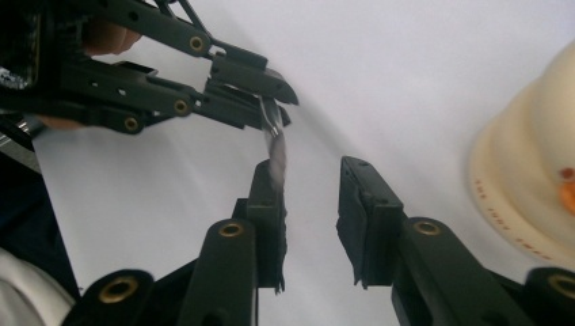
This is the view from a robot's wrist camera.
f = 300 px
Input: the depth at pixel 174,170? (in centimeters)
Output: 23.1 cm.
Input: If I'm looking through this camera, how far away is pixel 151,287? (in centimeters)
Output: 5.2 cm.
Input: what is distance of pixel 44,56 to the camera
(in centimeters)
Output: 11.4 cm.
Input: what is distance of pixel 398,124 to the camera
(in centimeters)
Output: 21.9 cm.
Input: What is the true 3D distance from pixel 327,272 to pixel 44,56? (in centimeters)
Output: 18.1 cm.
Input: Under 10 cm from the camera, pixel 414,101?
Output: No.
